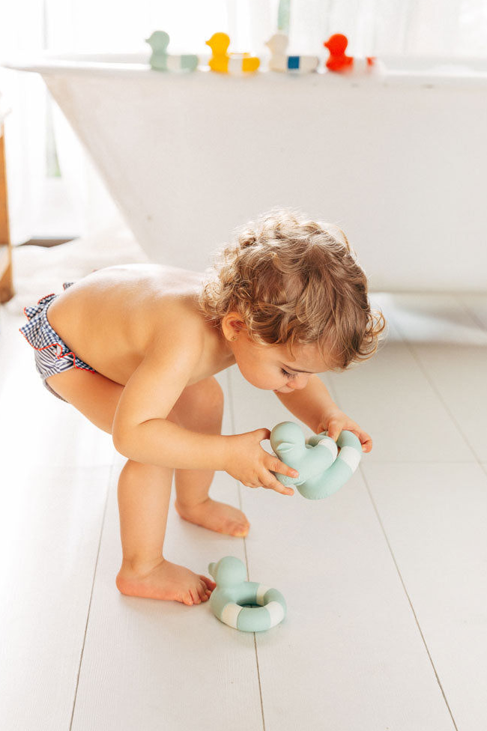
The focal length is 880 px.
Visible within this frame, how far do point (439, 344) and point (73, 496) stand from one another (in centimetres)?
108

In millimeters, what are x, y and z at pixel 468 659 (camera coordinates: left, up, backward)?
(-288, -376, -1112)

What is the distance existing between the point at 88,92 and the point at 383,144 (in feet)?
2.08

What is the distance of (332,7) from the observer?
2612 mm

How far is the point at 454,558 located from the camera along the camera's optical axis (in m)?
1.32

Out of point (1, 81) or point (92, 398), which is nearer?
point (92, 398)

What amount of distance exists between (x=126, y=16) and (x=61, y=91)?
32.5 inches

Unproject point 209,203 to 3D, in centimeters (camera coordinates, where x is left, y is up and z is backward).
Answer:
(8, 36, -195)

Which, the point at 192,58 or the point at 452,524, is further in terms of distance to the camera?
the point at 192,58

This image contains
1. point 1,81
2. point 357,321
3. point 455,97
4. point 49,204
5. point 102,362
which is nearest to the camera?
point 357,321

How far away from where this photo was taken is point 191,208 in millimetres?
1956

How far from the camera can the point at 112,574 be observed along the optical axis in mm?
1248

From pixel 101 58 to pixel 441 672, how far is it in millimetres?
1662

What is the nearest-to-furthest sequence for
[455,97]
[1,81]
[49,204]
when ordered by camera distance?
1. [455,97]
2. [1,81]
3. [49,204]

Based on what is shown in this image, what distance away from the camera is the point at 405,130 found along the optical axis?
1871 millimetres

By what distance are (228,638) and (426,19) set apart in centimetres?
214

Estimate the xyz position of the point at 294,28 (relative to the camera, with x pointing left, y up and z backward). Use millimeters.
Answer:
(-151, 1003, -2615)

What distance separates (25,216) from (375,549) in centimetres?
174

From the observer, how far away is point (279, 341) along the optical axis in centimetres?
101

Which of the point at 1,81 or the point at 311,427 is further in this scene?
the point at 1,81

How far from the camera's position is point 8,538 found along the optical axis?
1.32m

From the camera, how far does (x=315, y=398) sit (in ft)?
4.10

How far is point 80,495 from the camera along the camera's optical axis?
1.45 metres
